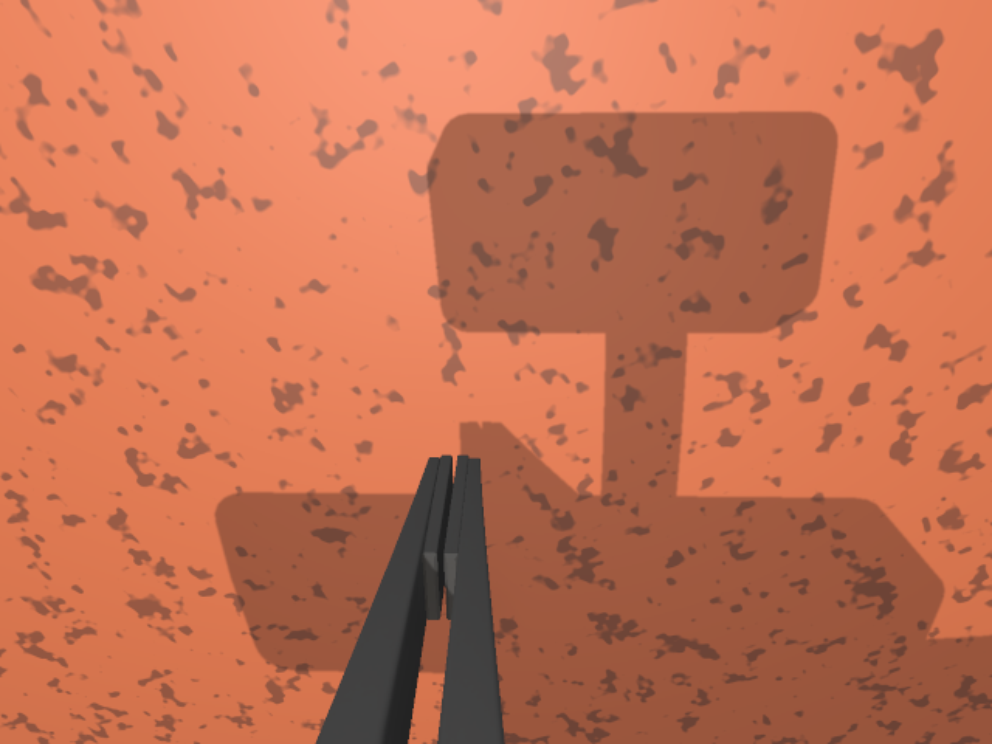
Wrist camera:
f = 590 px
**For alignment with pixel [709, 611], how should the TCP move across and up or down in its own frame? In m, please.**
Right by 0.072 meters; down by 0.066 meters

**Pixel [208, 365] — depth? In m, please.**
0.147 meters

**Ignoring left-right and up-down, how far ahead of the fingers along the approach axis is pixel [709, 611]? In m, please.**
0.032 meters

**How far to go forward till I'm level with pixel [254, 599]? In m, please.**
0.034 meters

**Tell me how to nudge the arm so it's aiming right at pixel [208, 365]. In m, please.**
Left by 0.063 meters; up by 0.014 meters

